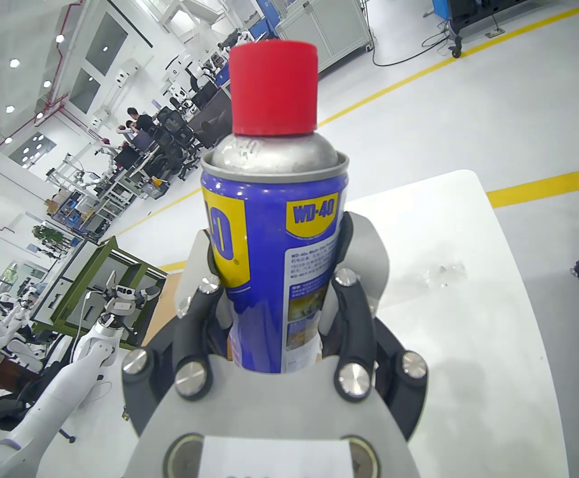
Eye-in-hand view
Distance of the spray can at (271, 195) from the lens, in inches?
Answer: 2.9 in
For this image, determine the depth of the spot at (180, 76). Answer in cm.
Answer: 429.7 cm
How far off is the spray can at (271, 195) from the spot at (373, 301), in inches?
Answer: 2.3 in
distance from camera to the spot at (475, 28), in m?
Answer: 1.509 m
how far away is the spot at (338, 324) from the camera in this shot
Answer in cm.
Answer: 8.0 cm
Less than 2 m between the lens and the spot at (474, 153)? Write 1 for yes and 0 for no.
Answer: 1
